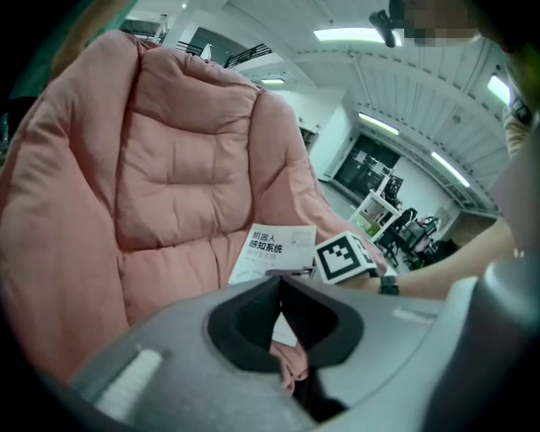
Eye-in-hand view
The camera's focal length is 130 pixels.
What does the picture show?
A wrist or hand-held gripper camera looks past dark gripper jaws at a padded pink chair with a book on it, in a bright room with ceiling lights.
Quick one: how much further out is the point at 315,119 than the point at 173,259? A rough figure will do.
268 centimeters
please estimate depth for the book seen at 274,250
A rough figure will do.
31 centimeters
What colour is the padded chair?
The padded chair is pink.
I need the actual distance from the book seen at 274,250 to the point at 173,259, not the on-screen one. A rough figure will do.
23 centimeters
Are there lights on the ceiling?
Yes, there are.
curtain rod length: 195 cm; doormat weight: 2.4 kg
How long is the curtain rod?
195 cm
